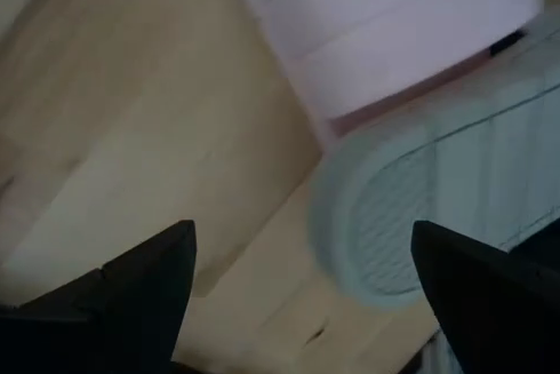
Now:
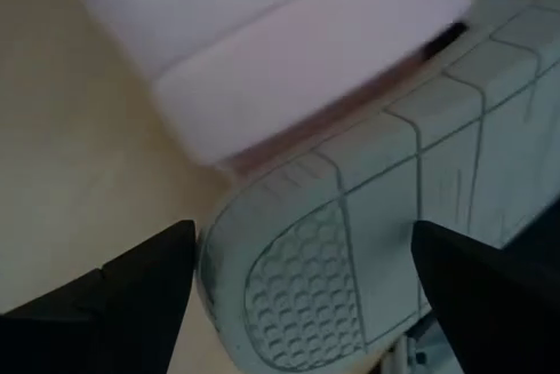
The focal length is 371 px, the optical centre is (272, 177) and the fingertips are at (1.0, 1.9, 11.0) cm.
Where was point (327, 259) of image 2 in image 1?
[417, 192]
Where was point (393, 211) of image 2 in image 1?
[469, 160]
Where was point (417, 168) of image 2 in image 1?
[489, 129]
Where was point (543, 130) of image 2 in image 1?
out of view
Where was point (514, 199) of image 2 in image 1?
out of view
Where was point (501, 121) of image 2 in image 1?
[555, 102]
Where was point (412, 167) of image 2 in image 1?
[485, 127]
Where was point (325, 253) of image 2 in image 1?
[416, 186]
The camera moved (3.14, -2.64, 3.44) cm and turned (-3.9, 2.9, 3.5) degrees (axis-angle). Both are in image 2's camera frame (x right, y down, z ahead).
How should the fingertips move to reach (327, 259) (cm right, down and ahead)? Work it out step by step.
In image 1: (417, 192)
Lens distortion: small
Without the rotation = (417, 192) rotated by (3.9, -2.9, -3.5) degrees = (396, 159)
Shift in y = 159 − 259 = -100 px
Pixels from centre = 159 − 177 = -18 px
Depth = (focal length × move down − pixels from centre × move ahead) / shift = (371 × (-2.64) − (-18) × 3.44) / (-100) = (-979.44 − (-61.92)) / (-100) = -917.52 / (-100) = 9.2 cm
Right of the camera = (x − centre x) × depth / focal length = (327 − 272) × 9.2 / 371 = 1.4 cm
Down from the camera = (y − centre y) × depth / focal length = (259 − 177) × 9.2 / 371 = 2.0 cm
From the fingertips = (right, down, depth) − fingertips = (1.4, 2.0, 9.2) − (1.0, 1.9, 11.0) = (0.4, 0.1, -1.8) cm
Is that point where the fingertips would close? yes
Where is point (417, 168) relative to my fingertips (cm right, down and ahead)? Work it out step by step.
In image 1: (489, 129)
Lens distortion: small
Without the rotation = (489, 129) rotated by (3.9, -2.9, -3.5) degrees = (463, 92)
Shift in y = 92 − 168 = -76 px
Pixels from centre = 92 − 177 = -85 px
Depth = (focal length × move down − pixels from centre × move ahead) / shift = (371 × (-2.64) − (-85) × 3.44) / (-76) = (-979.44 − (-292.4)) / (-76) = -687.04 / (-76) = 9.0 cm
Right of the camera = (x − centre x) × depth / focal length = (417 − 272) × 9.0 / 371 = 3.5 cm
Down from the camera = (y − centre y) × depth / focal length = (168 − 177) × 9.0 / 371 = -0.2 cm
From the fingertips = (right, down, depth) − fingertips = (3.5, -0.2, 9.0) − (1.0, 1.9, 11.0) = (2.5, -2.1, -2.0) cm
Is that point where the fingertips would close? no
